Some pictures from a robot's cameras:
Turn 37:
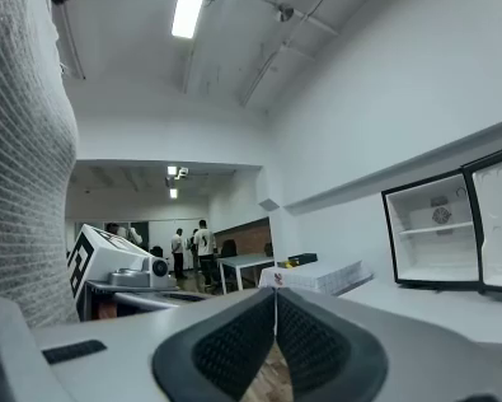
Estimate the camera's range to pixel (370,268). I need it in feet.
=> 5.0
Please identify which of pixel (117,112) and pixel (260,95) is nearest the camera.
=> pixel (117,112)
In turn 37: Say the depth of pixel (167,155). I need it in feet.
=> 7.6
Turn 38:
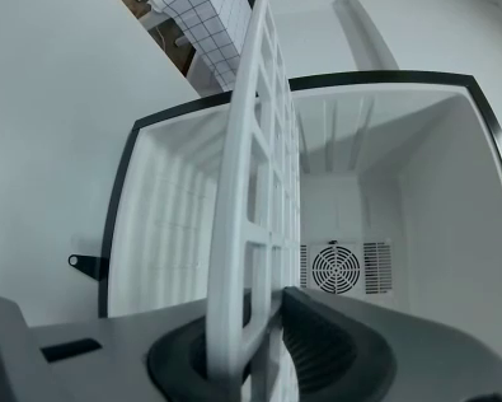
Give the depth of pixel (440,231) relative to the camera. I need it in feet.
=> 0.5
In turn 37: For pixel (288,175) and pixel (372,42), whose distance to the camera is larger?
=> pixel (288,175)
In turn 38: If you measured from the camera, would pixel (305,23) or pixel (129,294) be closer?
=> pixel (129,294)
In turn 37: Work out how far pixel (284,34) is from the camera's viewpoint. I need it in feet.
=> 5.6
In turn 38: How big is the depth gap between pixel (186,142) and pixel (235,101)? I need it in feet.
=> 0.5
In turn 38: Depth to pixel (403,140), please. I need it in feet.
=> 0.7
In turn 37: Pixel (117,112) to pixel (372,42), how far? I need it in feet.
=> 9.8
